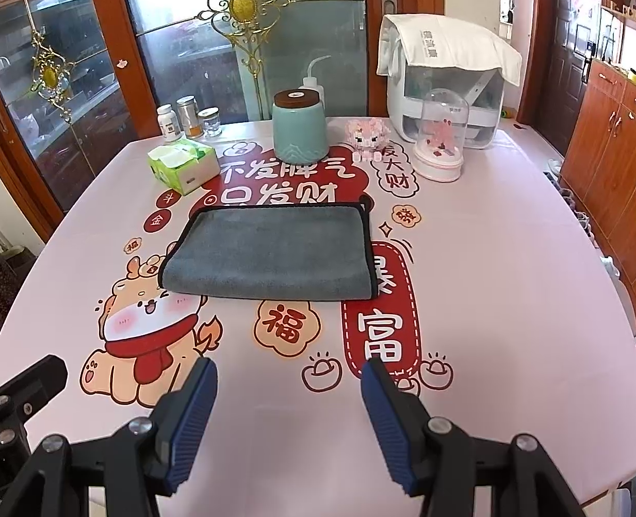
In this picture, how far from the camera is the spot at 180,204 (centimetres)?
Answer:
55.8
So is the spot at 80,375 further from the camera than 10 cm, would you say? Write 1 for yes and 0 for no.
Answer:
1
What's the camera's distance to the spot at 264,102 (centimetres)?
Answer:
80.1
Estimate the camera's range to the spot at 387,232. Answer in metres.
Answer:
0.483
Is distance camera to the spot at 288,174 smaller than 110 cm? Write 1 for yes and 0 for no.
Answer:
1
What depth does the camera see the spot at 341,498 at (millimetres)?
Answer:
242
